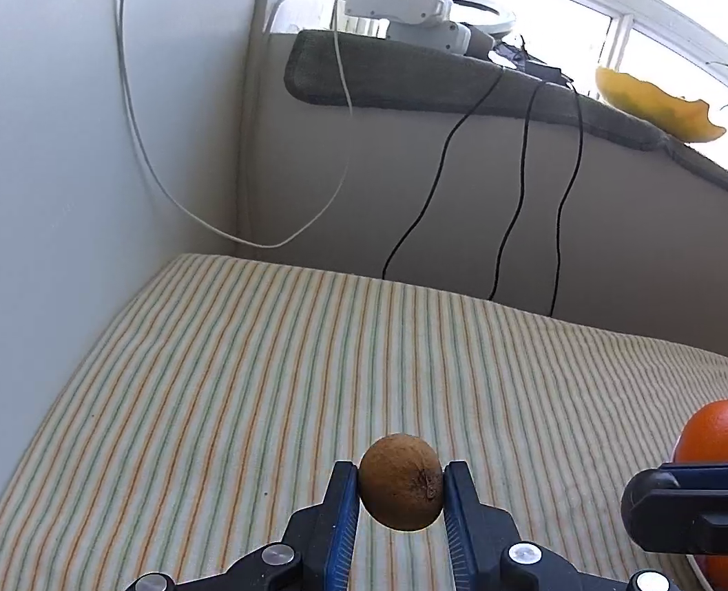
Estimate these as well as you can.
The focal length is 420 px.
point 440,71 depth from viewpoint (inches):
15.1
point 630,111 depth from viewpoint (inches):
17.0
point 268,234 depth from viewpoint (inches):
19.3
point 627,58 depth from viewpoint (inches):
36.5
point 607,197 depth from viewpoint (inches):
16.6
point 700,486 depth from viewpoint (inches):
3.8
